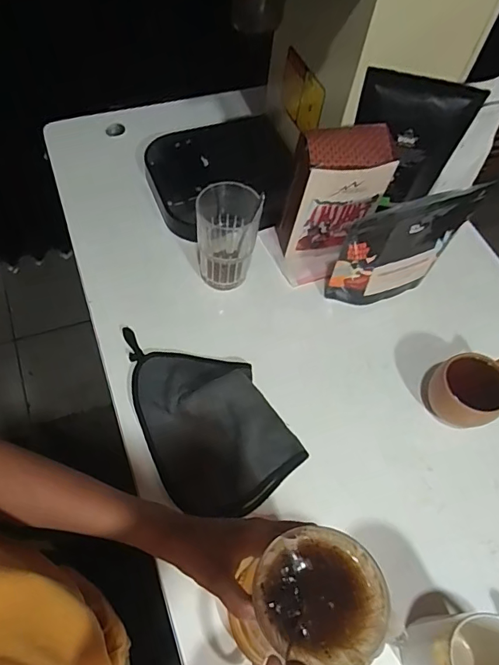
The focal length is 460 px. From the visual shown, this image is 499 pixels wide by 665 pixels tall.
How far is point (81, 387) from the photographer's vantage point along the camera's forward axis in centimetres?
154.8

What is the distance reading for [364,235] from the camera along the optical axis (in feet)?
1.850

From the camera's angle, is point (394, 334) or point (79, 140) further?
point (79, 140)

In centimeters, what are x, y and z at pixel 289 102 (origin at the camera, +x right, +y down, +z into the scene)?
(5.4, -33.3, 75.7)

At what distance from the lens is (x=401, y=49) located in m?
0.605

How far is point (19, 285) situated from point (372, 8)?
160.8 centimetres

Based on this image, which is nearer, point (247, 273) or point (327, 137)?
point (327, 137)

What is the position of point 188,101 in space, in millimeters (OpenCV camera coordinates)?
(-119, -407, 904)

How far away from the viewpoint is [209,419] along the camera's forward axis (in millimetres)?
531

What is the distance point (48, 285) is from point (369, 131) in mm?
1487

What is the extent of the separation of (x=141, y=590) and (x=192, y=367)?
304 mm

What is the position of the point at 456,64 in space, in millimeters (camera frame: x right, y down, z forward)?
(248, -319, 649)

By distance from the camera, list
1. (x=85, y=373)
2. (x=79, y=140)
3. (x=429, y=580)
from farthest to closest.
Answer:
(x=85, y=373) → (x=79, y=140) → (x=429, y=580)

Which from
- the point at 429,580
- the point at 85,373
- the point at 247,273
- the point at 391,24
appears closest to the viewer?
the point at 429,580

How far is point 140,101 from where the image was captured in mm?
860

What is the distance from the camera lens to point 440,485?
527 mm

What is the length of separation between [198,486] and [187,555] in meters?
0.124

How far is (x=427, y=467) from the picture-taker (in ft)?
1.766

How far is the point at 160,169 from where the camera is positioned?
746mm

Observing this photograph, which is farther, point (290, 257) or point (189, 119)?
point (189, 119)

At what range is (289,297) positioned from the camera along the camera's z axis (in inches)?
26.16

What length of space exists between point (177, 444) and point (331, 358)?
0.779ft

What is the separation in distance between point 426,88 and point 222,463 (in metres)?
0.489
